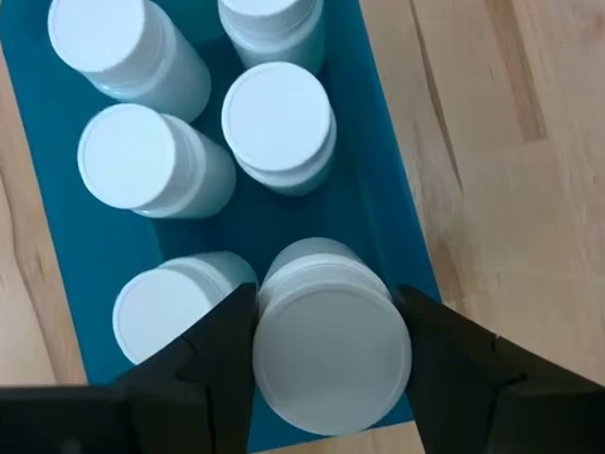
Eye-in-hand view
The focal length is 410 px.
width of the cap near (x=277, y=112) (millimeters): 35
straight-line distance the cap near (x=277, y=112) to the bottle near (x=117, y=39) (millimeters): 61
